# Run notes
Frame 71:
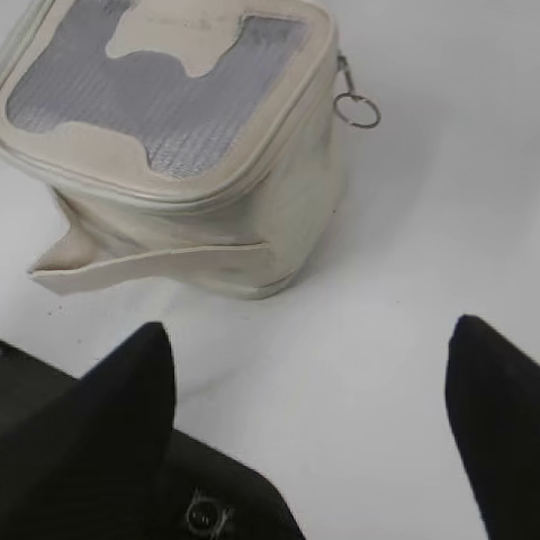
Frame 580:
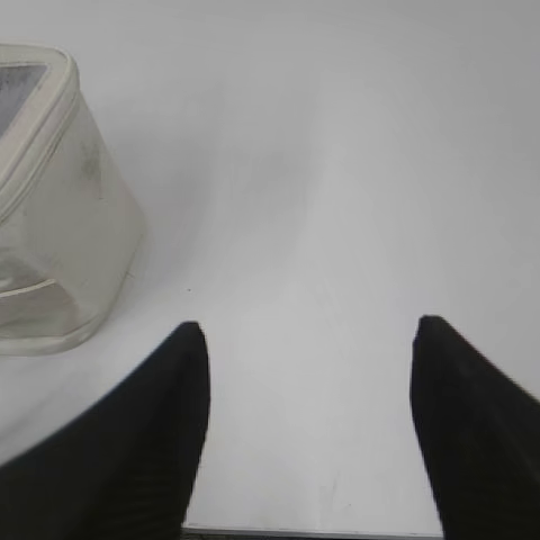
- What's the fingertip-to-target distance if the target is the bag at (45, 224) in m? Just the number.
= 0.229
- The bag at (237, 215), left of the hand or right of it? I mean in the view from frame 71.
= left
